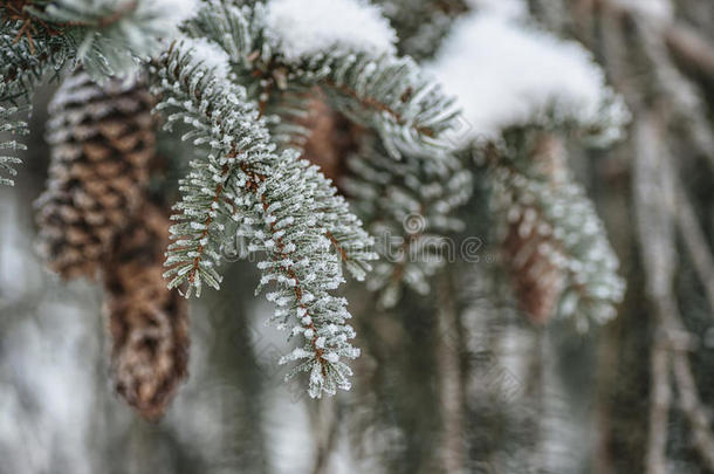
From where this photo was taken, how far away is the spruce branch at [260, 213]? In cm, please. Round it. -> 21 centimetres
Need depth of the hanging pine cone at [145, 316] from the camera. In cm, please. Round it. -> 30 centimetres
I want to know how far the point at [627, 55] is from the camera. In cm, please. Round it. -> 44 centimetres
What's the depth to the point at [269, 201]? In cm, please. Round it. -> 21 centimetres
